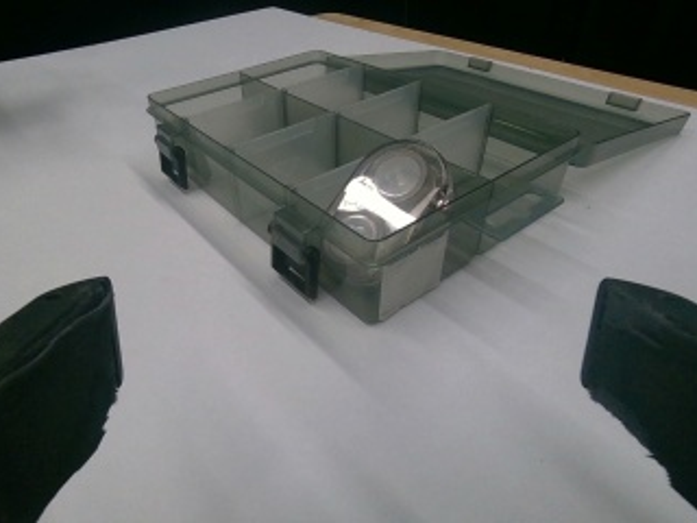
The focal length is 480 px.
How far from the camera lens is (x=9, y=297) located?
195 millimetres

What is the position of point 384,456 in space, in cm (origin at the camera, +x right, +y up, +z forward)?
(1.1, -5.9, 14.4)

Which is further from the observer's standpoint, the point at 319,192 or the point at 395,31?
the point at 395,31

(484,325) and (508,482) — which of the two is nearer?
(508,482)

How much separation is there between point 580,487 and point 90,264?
0.210 meters

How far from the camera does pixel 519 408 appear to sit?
158 millimetres

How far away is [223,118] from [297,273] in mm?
118

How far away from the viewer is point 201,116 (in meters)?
0.246

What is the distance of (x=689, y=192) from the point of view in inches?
10.37

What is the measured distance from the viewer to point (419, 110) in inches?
11.23

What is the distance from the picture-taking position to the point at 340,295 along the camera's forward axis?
189 mm

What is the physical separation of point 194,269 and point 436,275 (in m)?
0.107

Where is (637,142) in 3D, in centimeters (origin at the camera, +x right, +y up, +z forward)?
(16.9, 7.0, 29.1)

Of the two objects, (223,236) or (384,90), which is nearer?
(223,236)

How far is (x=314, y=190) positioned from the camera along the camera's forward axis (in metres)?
0.191

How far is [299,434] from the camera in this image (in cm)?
14.9

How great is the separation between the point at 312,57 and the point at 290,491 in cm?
28.6
